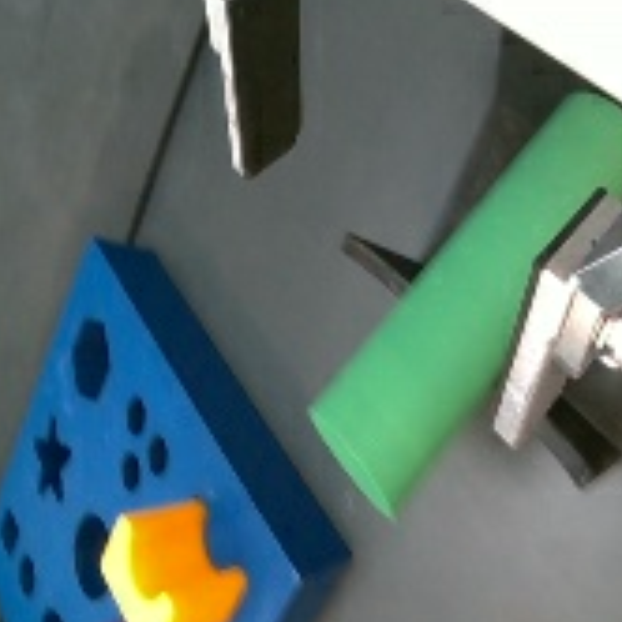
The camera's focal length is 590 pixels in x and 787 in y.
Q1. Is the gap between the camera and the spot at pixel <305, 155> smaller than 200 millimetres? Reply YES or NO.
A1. NO

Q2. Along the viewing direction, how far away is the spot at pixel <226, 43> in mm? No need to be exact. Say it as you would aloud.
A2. One hundred forty-one millimetres

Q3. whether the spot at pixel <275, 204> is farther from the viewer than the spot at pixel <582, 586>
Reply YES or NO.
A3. YES

